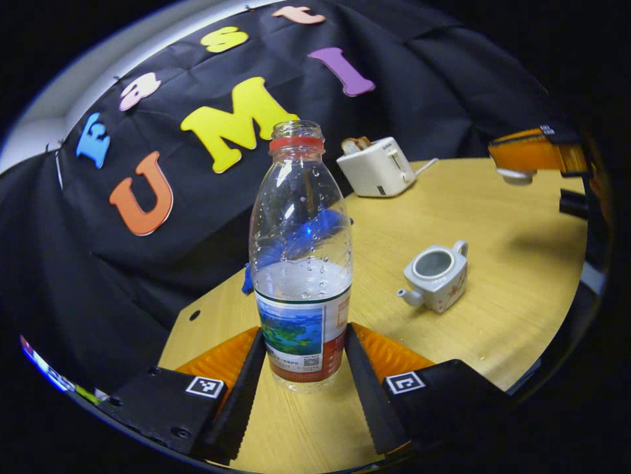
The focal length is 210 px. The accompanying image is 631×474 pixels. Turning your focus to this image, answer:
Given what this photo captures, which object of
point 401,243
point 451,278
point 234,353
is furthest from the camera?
point 401,243

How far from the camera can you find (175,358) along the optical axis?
1.131 feet

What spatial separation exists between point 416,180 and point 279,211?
1.854 feet

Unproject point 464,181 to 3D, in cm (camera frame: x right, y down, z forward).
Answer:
(35.4, -15.1, 39.1)

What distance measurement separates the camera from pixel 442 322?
0.17 m

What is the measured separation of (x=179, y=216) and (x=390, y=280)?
2.201 feet

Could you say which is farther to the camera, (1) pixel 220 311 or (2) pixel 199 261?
(2) pixel 199 261

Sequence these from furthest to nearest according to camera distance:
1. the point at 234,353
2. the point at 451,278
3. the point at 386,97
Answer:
the point at 386,97 > the point at 451,278 > the point at 234,353

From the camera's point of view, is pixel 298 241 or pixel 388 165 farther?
pixel 388 165

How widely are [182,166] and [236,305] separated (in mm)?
541

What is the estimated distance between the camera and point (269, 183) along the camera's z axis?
10.4 centimetres

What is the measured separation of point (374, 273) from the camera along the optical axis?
30.5 centimetres

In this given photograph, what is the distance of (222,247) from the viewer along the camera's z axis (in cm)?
66.2

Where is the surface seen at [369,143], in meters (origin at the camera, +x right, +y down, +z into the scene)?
(0.158, -0.310, 0.543)

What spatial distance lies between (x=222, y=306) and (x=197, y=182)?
17.67 inches

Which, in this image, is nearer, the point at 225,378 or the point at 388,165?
the point at 225,378

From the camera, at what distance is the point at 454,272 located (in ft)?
0.53

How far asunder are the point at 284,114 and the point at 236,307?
69.7cm

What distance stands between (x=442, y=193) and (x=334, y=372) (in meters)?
0.45

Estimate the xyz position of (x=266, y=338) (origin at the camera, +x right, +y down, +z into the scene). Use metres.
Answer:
(-0.031, 0.073, 0.117)

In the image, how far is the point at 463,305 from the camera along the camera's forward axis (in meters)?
0.17

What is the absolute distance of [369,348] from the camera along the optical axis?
0.333 ft

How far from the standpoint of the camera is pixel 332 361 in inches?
4.62
